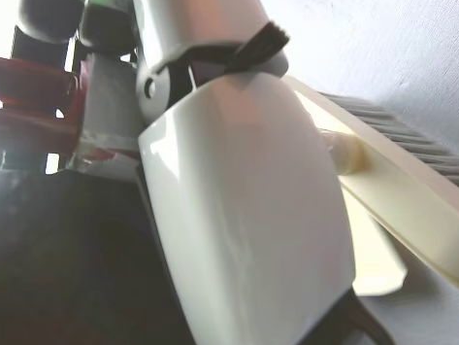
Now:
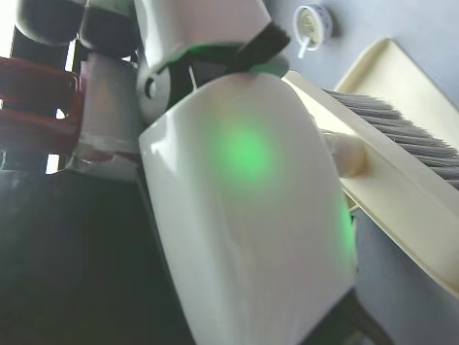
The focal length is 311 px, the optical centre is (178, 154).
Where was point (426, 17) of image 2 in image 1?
[316, 79]
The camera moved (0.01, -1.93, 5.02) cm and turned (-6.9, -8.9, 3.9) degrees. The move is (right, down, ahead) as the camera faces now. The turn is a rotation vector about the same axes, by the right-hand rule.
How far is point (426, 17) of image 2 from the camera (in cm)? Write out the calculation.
In image 1: (316, 79)
Lens distortion: too large to triangulate
Depth by eye: about 17.1 cm
